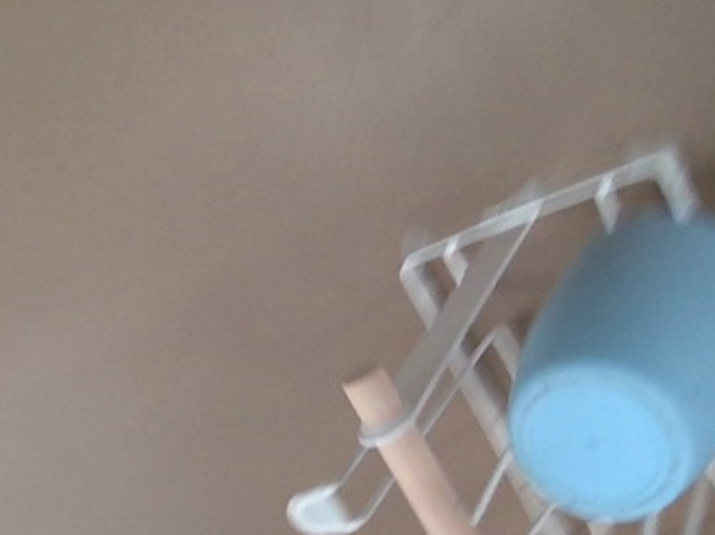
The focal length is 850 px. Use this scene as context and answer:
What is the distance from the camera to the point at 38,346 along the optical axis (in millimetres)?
573

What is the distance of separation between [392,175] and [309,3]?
84 mm

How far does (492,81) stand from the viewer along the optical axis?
368mm

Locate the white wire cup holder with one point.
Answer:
(440, 499)

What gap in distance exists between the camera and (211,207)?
459 mm

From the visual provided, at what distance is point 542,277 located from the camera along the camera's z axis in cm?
39.5

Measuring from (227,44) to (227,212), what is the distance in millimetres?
88

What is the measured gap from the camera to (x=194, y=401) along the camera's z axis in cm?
53.3

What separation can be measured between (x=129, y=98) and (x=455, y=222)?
0.607ft

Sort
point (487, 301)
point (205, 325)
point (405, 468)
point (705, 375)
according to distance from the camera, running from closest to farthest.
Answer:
point (705, 375) → point (405, 468) → point (487, 301) → point (205, 325)

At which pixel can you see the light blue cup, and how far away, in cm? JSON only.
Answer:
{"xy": [640, 368], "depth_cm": 22.4}

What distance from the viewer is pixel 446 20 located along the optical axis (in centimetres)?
36.5

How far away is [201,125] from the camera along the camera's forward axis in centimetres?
43.9

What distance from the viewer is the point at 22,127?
0.489m

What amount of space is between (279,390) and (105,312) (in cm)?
12.6

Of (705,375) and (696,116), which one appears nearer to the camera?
(705,375)

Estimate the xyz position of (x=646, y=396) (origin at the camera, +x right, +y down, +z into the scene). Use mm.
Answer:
(76, 34, 221)

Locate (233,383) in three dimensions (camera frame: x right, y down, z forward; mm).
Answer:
(-76, 72, 512)

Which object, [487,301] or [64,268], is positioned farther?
[64,268]
